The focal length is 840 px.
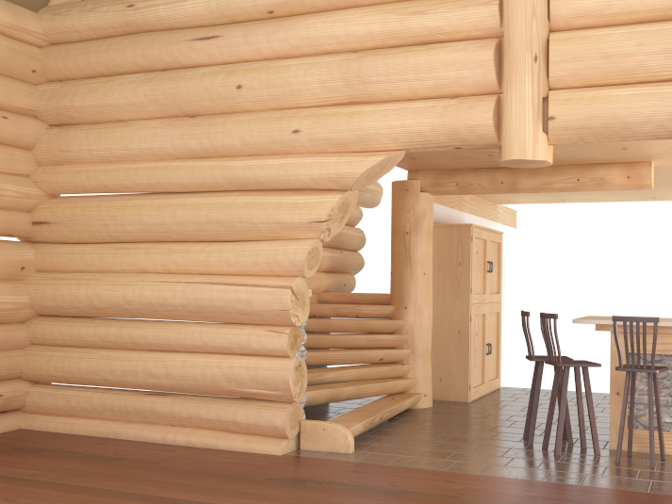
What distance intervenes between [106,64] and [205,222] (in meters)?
2.07

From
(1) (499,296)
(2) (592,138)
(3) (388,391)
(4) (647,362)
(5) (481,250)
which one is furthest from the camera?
(1) (499,296)

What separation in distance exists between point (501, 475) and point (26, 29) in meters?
6.48

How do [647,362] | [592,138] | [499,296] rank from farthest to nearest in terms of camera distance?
[499,296] → [647,362] → [592,138]

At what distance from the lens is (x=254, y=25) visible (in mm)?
7995

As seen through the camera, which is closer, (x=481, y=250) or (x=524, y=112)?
(x=524, y=112)

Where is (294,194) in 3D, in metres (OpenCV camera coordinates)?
(-0.38, -0.53, 7.82)

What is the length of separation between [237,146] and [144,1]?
1.87m

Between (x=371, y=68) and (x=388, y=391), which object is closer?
(x=371, y=68)

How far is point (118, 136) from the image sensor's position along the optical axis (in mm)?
8499

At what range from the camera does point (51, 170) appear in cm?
891

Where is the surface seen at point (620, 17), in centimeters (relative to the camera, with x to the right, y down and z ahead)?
(227, -187, 666)

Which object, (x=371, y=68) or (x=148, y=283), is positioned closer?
(x=371, y=68)

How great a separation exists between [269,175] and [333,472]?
9.05 feet

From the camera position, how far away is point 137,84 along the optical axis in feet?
27.6

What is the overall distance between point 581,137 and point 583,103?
0.27 m

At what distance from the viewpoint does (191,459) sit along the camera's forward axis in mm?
7362

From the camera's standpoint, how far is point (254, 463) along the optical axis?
719 cm

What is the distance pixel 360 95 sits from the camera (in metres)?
7.51

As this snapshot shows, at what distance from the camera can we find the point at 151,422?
8253mm

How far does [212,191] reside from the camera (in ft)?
27.1

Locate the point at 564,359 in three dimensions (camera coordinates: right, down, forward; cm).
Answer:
(226, 106, 820)

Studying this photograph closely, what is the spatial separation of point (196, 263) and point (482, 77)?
324cm
